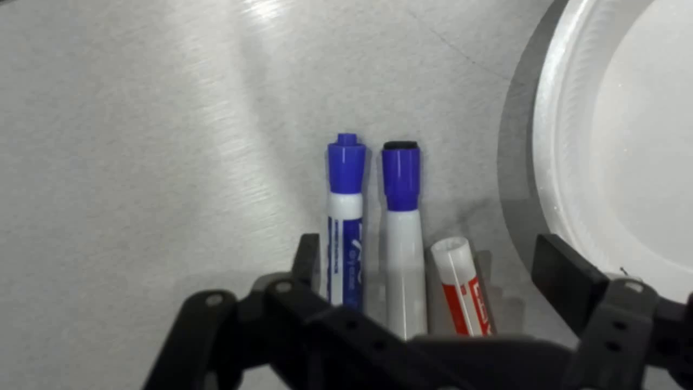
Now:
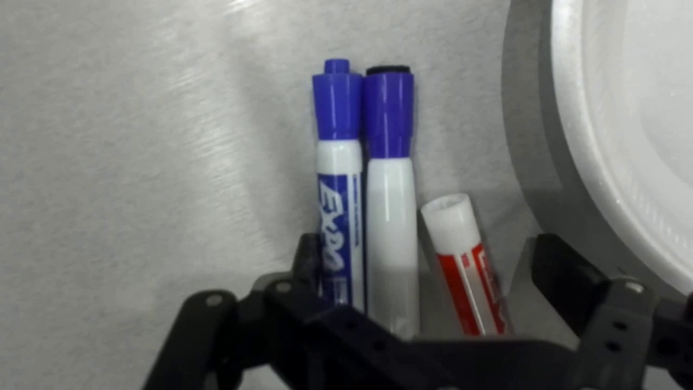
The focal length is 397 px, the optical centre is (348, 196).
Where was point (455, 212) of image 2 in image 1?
[457, 252]
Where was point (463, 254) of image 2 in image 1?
[462, 285]
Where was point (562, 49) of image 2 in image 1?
[540, 142]
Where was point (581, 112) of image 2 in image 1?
[552, 188]
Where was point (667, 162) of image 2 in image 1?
[622, 222]
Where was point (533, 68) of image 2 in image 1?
[521, 144]
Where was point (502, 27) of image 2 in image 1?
[499, 113]
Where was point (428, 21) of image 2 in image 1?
[442, 106]
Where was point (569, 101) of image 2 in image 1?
[544, 180]
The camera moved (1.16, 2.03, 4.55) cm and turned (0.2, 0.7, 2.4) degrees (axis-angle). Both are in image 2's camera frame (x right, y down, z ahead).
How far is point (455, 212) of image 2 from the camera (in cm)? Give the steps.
In image 1: (457, 252)
Lens distortion: small
Corrected for the turn = (457, 252) rotated by (-0.2, -0.7, -2.4) degrees = (454, 249)
Disparity in y = 249 - 212 = 37 px
Pixels from centre = 249 - 196 = 53 px
Depth = (focal length * move down - pixels from centre * move ahead) / disparity = (397 * 2.03 - 53 * 4.55) / 37 = (805.91 - 241.15) / 37 = 564.76 / 37 = 15.3 cm
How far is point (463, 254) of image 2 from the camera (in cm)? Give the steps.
In image 1: (462, 285)
Lens distortion: small
Corrected for the turn = (462, 285) rotated by (-0.2, -0.7, -2.4) degrees = (460, 281)
Disparity in y = 281 - 254 = 27 px
Pixels from centre = 281 - 196 = 85 px
Depth = (focal length * move down - pixels from centre * move ahead) / disparity = (397 * 2.03 - 85 * 4.55) / 27 = (805.91 - 386.75) / 27 = 419.16 / 27 = 15.5 cm
